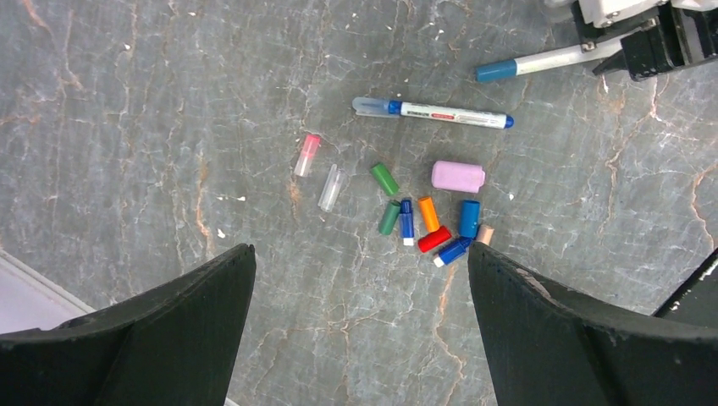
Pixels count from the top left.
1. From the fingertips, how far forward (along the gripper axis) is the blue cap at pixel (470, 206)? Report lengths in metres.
0.117 m in the pointing direction.
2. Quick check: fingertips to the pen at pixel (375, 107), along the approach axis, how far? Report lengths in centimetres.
About 18.5 cm along the axis.
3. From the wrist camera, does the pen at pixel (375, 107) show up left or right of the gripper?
Easy: right.
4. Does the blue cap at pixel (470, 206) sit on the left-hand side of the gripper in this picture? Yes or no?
No
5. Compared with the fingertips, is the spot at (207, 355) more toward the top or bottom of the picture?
The spot at (207, 355) is nearer the bottom of the picture than the fingertips.
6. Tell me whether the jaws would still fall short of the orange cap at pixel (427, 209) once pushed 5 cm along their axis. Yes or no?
Yes
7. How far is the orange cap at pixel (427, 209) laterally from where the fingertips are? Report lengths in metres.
Maybe 0.058 m to the right.
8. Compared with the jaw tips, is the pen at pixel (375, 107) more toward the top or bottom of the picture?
The pen at pixel (375, 107) is nearer the top of the picture than the jaw tips.
